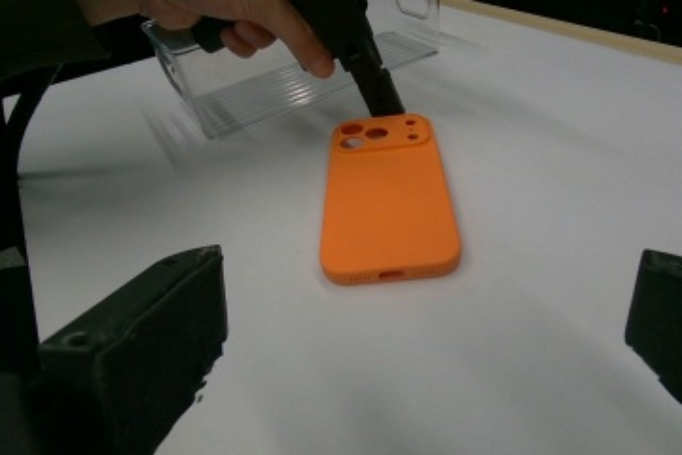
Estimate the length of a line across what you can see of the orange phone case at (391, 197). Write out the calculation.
Real span ~ 7.3 cm
Edge pixels: (324, 204), (447, 192)
Span in pixels = sqrt((447 - 324)**2 + (204 - 192)**2) = 124 px
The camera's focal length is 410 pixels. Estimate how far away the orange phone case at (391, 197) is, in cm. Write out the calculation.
Depth = focal length * real span / span in pixels = 410 * 7.3 / 124 = 24.1 cm
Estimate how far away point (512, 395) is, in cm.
16.6
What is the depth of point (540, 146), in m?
0.289
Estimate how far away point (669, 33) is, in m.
1.368
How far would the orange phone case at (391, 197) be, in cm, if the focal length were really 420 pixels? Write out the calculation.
Depth = focal length * real span / span in pixels = 420 * 7.3 / 124 = 24.7 cm
